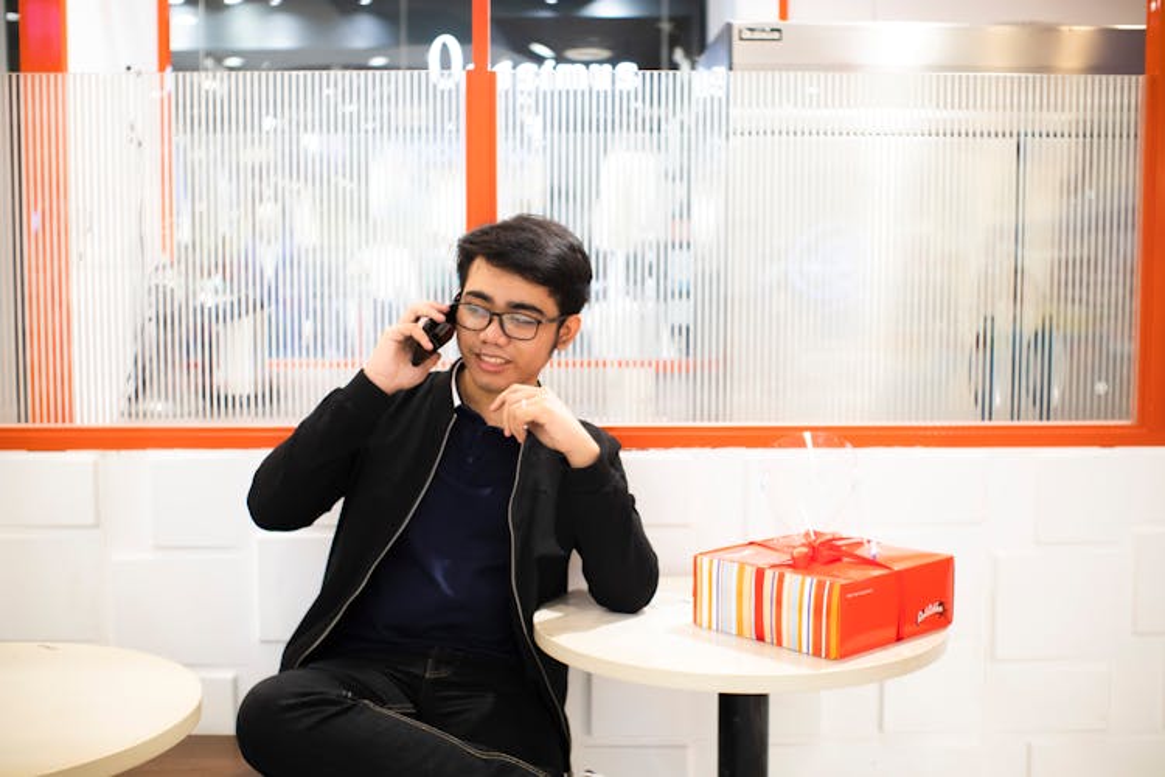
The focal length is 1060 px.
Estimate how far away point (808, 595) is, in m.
1.536
